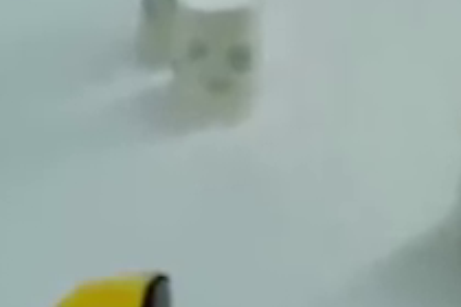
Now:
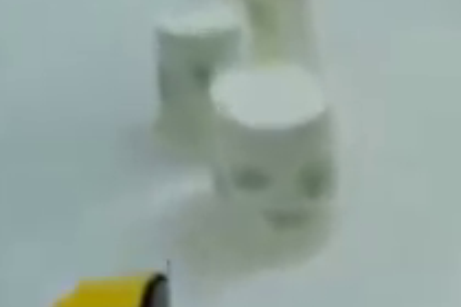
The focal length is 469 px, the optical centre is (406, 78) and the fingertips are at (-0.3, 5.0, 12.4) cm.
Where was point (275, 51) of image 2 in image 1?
out of view
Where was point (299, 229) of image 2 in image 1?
[229, 95]
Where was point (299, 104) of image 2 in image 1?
[232, 0]
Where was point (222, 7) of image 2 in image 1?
out of view
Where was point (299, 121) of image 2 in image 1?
[230, 8]
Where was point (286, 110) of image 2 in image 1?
[223, 3]
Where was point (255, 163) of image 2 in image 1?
[200, 37]
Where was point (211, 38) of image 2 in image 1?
out of view
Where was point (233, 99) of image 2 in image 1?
out of view
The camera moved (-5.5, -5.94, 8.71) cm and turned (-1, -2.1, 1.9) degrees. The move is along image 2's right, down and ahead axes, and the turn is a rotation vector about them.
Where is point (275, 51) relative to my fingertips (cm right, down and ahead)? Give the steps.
In image 1: out of view, so can't triangulate
Estimated depth ≈ 29.8 cm
Right of the camera ≈ -8.6 cm
Down from the camera ≈ -1.7 cm
From the fingertips = (right, down, depth) - fingertips = (-8.6, -1.7, 29.8) - (-0.3, 5.0, 12.4) = (-8.3, -6.7, 17.4) cm
Between the fingers? no
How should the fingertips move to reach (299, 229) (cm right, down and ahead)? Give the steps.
In image 1: (229, 95)
Lens distortion: noticeable, but triangulation still works here
With the camera's turn undone = (229, 95) rotated by (1, 2.1, -1.9) degrees = (249, 92)
Parallax in y = 92 - 229 = -137 px
Pixels from centre = 92 - 78 = 14 px
Depth = (focal length × move down - pixels from centre × move ahead) / parallax = (469 × (-5.94) - 14 × 8.71) / (-137) = (-2785.86 - 121.94) / (-137) = -2907.8 / (-137) = 21.2 cm
Right of the camera ≈ -5.1 cm
Down from the camera ≈ 7.2 cm
From the fingertips = (right, down, depth) - fingertips = (-5.1, 7.2, 21.2) - (-0.3, 5.0, 12.4) = (-4.8, 2.2, 8.8) cm
Between the fingers? no
